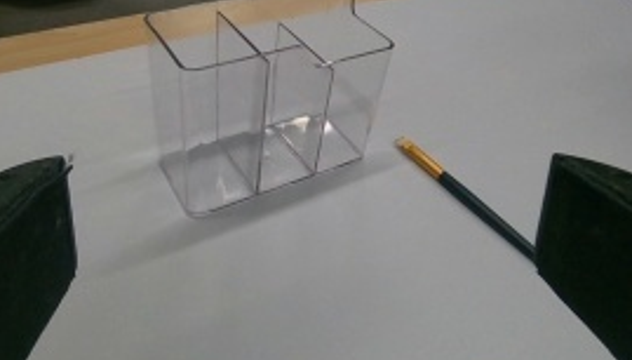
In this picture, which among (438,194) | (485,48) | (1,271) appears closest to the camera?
(1,271)

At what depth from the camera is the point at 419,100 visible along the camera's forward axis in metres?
0.408

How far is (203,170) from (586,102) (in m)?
0.331

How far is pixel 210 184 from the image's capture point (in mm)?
279

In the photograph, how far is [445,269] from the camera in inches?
11.46

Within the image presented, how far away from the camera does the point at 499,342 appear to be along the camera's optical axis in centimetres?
26.4

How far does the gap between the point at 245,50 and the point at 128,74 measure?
16.7cm

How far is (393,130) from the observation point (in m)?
0.375

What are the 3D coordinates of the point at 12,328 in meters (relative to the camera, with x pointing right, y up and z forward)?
(-0.043, -0.021, 0.068)

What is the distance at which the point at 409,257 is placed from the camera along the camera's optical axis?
29.4cm

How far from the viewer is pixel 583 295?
88mm

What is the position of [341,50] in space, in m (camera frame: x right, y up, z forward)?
(0.016, 0.082, 0.323)

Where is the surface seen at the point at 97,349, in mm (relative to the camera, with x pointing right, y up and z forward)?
(-99, -77, 225)

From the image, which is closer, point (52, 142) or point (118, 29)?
point (52, 142)

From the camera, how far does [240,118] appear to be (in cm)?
25.7

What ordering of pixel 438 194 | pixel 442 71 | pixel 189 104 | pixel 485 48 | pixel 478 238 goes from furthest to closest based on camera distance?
pixel 485 48, pixel 442 71, pixel 438 194, pixel 478 238, pixel 189 104

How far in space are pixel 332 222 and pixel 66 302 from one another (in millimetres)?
149

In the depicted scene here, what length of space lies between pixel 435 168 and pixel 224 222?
0.142 metres

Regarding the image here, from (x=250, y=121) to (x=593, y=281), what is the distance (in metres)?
0.197

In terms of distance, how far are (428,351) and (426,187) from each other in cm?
11.5

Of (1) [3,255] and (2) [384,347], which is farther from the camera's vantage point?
(2) [384,347]

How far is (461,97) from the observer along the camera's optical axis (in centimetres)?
42.0

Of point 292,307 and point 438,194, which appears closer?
point 292,307
